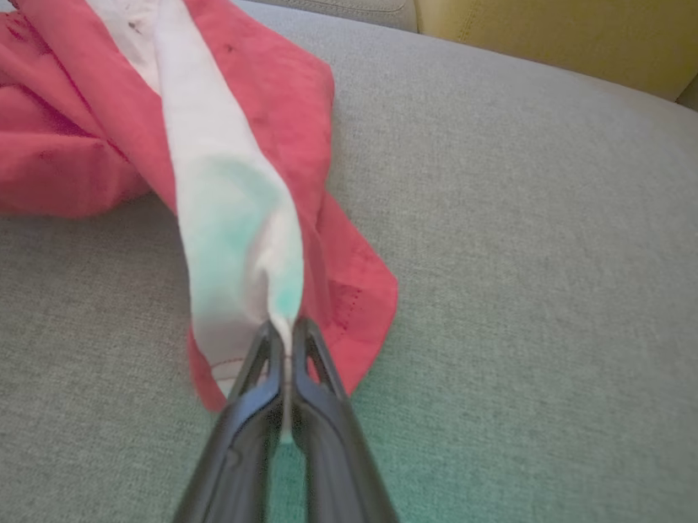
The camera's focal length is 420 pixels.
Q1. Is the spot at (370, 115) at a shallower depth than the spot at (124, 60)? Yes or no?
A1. No.

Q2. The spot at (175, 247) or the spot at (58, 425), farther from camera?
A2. The spot at (175, 247).

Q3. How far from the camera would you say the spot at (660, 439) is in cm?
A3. 15.5 cm.

